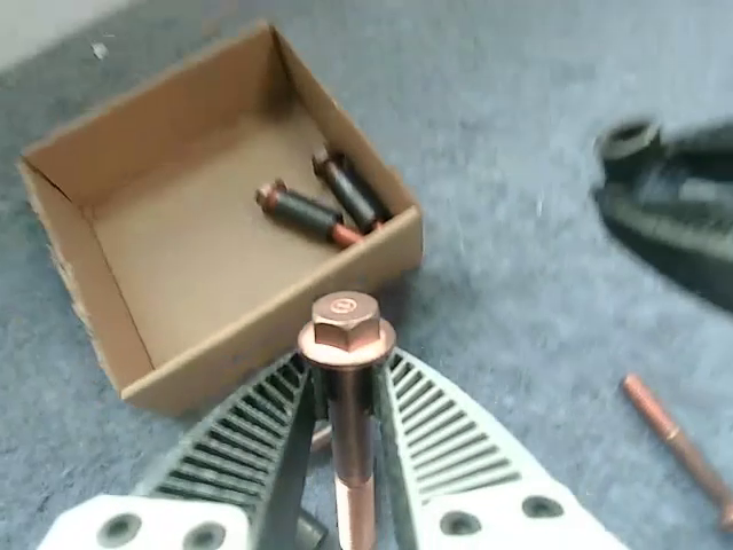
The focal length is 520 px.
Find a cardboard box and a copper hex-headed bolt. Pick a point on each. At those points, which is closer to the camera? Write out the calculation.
Cardboard box: pixel (191, 289), depth ≈ 28.6 cm
Copper hex-headed bolt: pixel (347, 338), depth ≈ 10.6 cm
Compare the depths: 10.6 < 28.6
Answer: copper hex-headed bolt
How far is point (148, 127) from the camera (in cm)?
29.6
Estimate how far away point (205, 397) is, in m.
0.259
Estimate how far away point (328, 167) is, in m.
0.289
